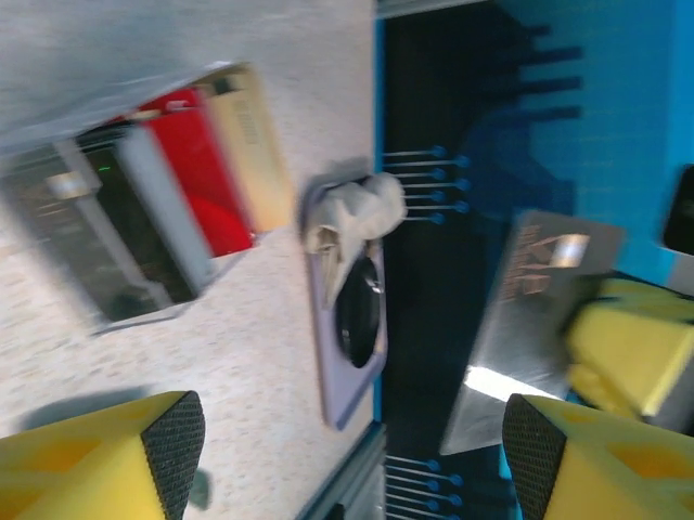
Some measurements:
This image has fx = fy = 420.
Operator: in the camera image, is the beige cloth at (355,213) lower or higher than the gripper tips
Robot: higher
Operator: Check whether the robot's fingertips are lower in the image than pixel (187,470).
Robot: no
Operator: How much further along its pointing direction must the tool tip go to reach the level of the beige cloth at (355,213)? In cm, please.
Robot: 37.6
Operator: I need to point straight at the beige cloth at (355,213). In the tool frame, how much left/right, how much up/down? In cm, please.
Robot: right: 0.1, down: 9.7
